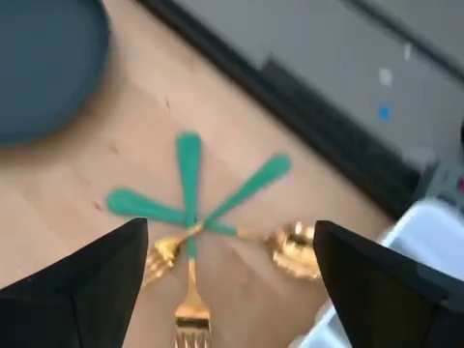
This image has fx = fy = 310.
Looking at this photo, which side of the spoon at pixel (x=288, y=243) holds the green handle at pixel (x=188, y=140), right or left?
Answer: left
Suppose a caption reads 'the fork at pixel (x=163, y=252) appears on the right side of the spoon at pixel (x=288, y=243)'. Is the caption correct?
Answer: no
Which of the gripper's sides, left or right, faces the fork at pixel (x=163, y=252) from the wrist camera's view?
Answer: left
